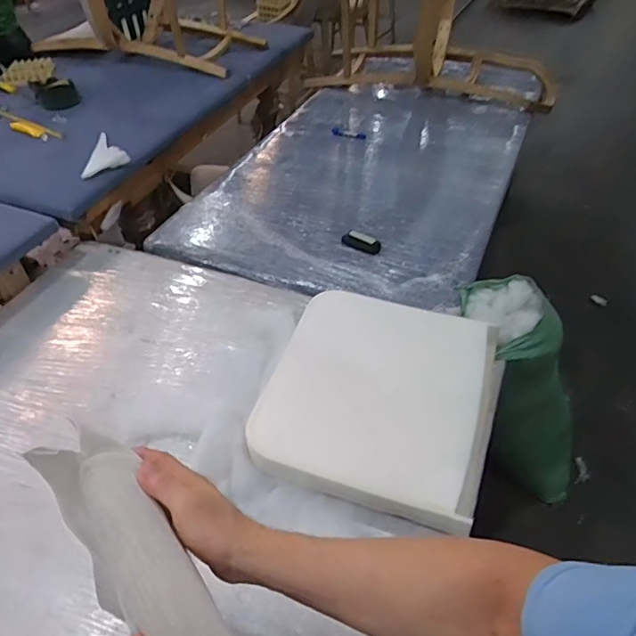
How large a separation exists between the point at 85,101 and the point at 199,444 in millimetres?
1453

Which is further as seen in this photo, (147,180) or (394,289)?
(147,180)

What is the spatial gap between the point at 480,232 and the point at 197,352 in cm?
86.6

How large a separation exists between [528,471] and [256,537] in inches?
49.75

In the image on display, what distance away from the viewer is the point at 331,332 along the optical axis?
107.2cm

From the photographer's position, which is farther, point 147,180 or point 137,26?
point 137,26

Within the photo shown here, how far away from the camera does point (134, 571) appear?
16.22 inches

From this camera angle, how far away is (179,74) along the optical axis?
2.100 metres

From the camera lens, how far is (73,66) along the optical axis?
83.29 inches

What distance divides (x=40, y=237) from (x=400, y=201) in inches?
39.98

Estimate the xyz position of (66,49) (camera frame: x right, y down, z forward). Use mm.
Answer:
(-1115, -1190, 2265)

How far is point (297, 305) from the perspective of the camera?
125.3 cm

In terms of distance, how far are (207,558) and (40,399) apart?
0.808m

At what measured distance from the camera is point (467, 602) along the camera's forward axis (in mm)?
404

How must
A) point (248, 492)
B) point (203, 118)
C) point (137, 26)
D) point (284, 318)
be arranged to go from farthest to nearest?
1. point (137, 26)
2. point (203, 118)
3. point (284, 318)
4. point (248, 492)

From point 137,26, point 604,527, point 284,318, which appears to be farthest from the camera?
point 137,26

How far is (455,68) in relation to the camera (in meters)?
2.368

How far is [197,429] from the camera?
1008 millimetres

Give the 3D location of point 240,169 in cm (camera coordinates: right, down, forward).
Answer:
(-27.9, -53.6, 184.8)

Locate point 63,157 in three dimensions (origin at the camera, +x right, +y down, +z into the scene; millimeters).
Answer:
(-779, -492, 1565)

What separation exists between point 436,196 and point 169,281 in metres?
0.831

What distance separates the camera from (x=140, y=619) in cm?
38.9

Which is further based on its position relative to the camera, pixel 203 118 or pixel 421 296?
pixel 203 118
